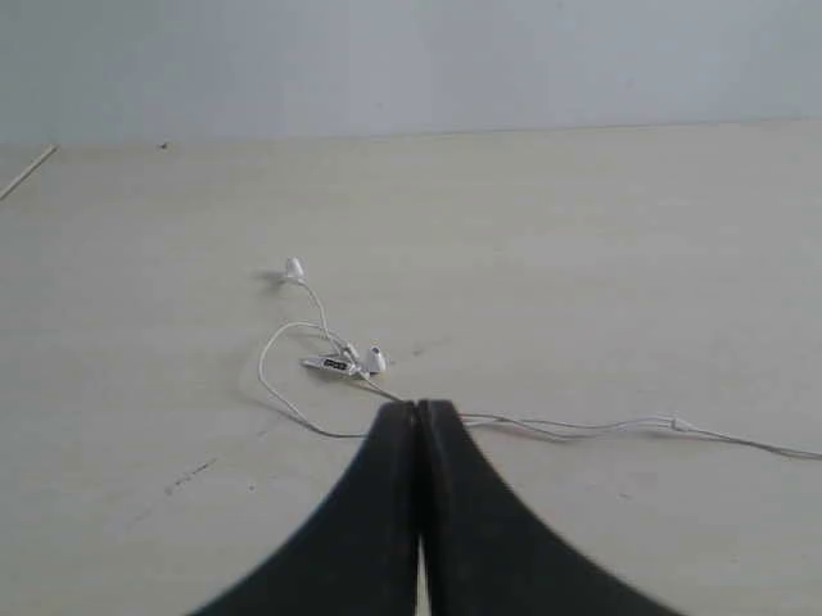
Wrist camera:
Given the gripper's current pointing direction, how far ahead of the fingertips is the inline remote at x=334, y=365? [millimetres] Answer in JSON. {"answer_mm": 246}
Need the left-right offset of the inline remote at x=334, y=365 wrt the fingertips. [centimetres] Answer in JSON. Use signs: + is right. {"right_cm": -4.7}
